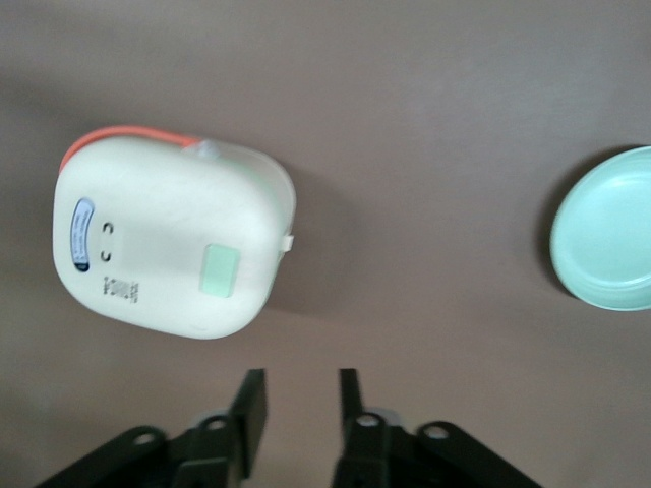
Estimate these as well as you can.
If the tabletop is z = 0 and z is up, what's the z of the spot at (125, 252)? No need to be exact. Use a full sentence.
Relative to the tabletop, the height of the spot at (125, 252) is 18 centimeters.
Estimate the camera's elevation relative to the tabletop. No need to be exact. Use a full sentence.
The camera is 48 centimeters above the tabletop.
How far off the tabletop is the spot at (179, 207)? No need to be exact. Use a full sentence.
Measured up from the tabletop, the spot at (179, 207) is at 18 centimeters.
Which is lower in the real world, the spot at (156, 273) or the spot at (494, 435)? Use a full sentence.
Of the spot at (156, 273) and the spot at (494, 435), the spot at (494, 435) is lower.
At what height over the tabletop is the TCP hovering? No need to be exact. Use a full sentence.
To bring its tips level with the tabletop, the hand must descend 35 centimeters.
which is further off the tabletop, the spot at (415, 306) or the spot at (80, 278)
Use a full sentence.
Of the spot at (415, 306) and the spot at (80, 278), the spot at (80, 278) is higher.
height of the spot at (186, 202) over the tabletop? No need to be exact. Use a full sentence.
Measured up from the tabletop, the spot at (186, 202) is at 18 centimeters.
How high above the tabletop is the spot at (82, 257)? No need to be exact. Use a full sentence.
Relative to the tabletop, the height of the spot at (82, 257) is 18 centimeters.
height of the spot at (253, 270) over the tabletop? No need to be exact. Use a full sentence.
Measured up from the tabletop, the spot at (253, 270) is at 17 centimeters.
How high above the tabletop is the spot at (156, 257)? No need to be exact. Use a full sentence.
Measured up from the tabletop, the spot at (156, 257) is at 18 centimeters.
